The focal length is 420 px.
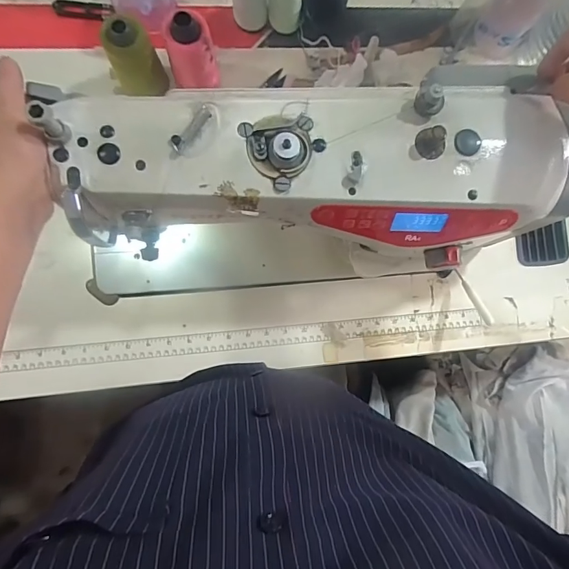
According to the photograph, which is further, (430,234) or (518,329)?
(518,329)

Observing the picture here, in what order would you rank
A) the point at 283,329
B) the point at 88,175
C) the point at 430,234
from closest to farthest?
the point at 88,175
the point at 430,234
the point at 283,329

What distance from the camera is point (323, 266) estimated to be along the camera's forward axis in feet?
1.86

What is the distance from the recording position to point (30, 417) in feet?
3.68

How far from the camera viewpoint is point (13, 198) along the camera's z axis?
32.8cm

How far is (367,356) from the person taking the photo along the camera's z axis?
568 millimetres

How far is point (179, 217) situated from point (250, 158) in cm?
9.2

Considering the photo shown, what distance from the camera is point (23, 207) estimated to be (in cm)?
33.8

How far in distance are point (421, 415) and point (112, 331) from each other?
1.751ft

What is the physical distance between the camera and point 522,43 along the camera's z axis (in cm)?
60.3

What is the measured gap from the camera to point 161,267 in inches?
22.37

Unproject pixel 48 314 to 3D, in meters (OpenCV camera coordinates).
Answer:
(-0.281, 0.039, 0.540)

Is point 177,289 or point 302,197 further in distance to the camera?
point 177,289

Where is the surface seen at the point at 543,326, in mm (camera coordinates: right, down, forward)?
(377, 61, 578)

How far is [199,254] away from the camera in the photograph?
0.58 m

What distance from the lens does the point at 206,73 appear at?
545mm

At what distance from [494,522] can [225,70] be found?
0.61 m

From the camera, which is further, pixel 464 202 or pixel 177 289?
pixel 177 289

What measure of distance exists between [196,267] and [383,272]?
24.8cm

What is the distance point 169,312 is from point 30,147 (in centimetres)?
26.0

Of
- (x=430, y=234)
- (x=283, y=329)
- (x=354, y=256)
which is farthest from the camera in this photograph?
(x=283, y=329)

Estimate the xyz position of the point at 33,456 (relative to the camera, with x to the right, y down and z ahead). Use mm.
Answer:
(-629, 438, 1116)

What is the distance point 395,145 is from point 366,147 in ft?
0.09
